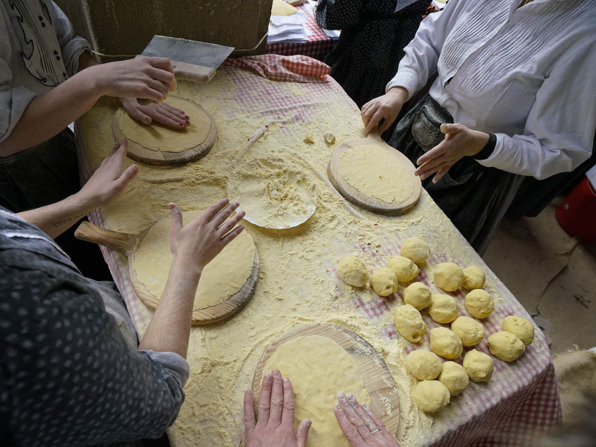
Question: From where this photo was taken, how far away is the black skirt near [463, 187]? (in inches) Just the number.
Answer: 39.7

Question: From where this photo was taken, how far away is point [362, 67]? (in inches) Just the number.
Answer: 51.5

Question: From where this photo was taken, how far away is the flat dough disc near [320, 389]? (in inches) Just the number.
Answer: 23.8

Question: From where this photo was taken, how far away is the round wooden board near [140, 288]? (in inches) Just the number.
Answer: 26.2

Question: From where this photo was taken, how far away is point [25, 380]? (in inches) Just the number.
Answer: 13.9

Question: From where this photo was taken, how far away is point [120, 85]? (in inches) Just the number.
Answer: 29.8

